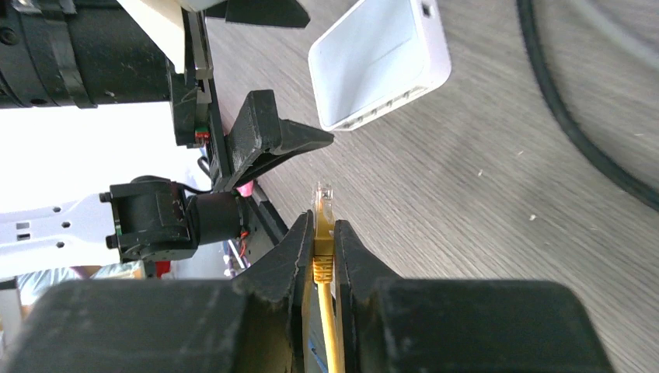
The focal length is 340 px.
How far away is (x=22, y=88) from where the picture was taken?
0.134 meters

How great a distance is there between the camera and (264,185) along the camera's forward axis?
1.292 ft

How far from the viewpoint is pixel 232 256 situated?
0.476 m

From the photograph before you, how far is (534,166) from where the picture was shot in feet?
0.528

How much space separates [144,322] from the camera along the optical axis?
0.032 m

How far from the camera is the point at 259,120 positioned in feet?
0.435

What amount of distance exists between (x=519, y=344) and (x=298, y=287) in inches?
2.23

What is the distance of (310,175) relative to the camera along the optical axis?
316mm

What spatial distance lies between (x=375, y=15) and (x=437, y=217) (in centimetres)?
12.8

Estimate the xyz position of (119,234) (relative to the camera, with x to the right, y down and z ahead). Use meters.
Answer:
(-0.206, 0.045, 0.324)

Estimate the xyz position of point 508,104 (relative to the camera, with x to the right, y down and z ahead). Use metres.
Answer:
(0.089, -0.042, 0.167)

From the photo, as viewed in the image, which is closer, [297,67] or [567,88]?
[567,88]

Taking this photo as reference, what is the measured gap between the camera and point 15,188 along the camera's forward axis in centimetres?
65.8

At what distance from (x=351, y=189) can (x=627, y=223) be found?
0.172m

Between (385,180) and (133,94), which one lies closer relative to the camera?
(133,94)

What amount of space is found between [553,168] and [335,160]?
6.44 inches
